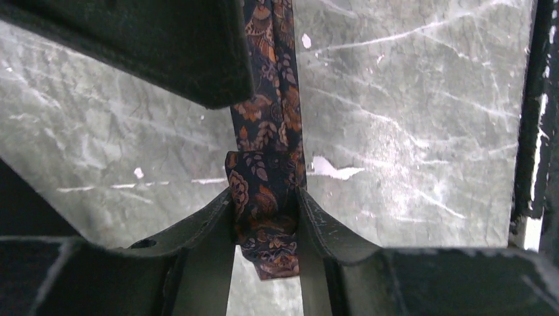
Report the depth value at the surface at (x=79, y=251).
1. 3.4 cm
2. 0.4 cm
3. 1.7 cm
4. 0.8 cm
1. 3.4 cm
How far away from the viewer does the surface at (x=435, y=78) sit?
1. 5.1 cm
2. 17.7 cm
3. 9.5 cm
2. 17.7 cm
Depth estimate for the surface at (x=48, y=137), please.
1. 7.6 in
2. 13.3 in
1. 7.6 in
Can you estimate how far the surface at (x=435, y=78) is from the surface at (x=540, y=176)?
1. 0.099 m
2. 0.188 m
1. 0.099 m
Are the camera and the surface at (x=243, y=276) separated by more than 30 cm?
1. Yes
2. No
2. No
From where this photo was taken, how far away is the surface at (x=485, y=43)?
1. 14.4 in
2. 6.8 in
2. 6.8 in
